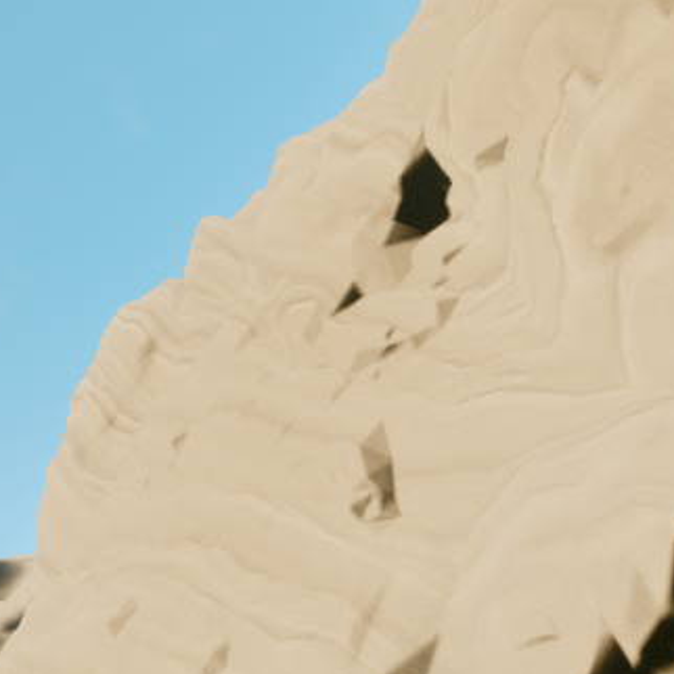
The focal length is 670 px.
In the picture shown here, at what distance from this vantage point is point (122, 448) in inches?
944

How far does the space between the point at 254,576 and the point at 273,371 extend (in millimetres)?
6329

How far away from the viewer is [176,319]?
87.0 feet

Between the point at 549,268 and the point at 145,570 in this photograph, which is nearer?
the point at 549,268

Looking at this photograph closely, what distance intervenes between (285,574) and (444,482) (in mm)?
3679

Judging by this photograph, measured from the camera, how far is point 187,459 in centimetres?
1909

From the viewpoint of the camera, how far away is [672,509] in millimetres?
8920

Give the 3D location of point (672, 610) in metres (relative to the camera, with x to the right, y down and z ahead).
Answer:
(4.00, 3.24, 9.04)

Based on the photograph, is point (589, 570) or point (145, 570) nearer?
point (589, 570)

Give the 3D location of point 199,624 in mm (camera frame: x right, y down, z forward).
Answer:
(-2809, 5647, 13800)

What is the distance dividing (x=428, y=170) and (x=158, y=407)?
11.5m

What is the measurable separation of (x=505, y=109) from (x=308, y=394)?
8481 mm

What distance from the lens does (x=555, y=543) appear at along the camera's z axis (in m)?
9.99

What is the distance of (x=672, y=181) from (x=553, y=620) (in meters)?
6.82

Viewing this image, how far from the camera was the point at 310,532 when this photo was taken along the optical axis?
14.5m

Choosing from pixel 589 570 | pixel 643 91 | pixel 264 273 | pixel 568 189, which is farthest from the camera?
pixel 264 273

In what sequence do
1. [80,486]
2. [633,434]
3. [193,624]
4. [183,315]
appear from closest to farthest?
[633,434], [193,624], [80,486], [183,315]

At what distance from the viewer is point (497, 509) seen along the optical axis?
40.1 feet

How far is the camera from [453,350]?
53.0 feet

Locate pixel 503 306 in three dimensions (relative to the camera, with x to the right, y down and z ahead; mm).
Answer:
(3629, -761, 15454)

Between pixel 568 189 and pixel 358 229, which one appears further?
pixel 358 229

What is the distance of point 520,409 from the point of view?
44.7 feet

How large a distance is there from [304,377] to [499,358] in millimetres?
5641
